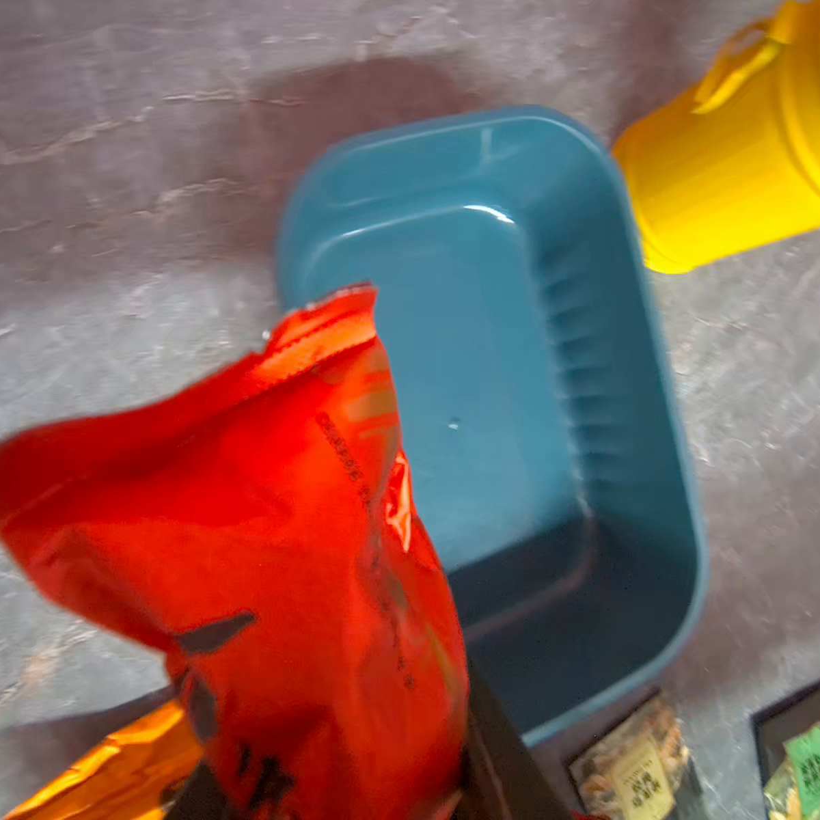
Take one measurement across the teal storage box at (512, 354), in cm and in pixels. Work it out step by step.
True span ≈ 25.1 cm
Edge pixels: (394, 129), (673, 658)
Apparent span = √((673 − 394)² + (658 − 129)²) = 598 px
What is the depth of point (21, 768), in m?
0.21
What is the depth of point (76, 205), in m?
0.21
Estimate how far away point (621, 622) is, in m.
0.23
